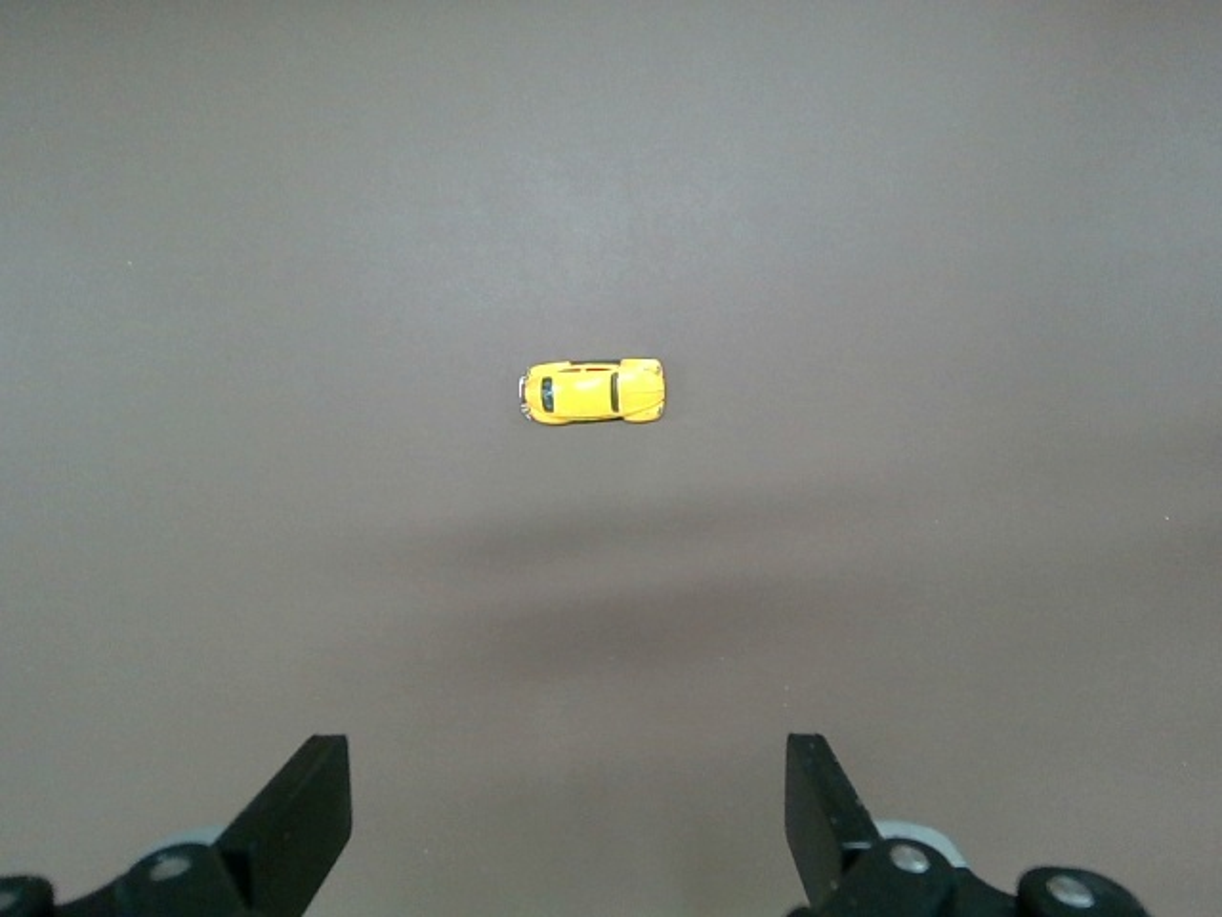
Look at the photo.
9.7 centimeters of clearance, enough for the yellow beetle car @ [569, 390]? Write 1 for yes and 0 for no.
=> 1
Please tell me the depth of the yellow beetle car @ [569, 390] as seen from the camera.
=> Roughly 21.6 inches from the viewpoint.
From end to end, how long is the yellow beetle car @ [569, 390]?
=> I'd say 4.3 inches.
